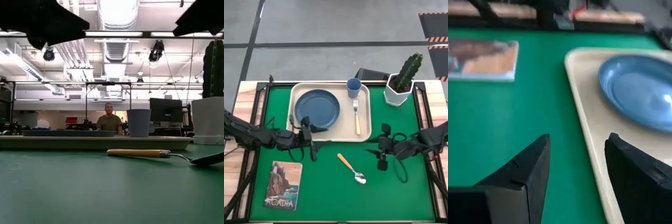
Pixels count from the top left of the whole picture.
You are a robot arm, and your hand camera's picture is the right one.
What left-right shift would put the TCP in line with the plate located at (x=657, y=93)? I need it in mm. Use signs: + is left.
-201

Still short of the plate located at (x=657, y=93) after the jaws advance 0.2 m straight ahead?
yes

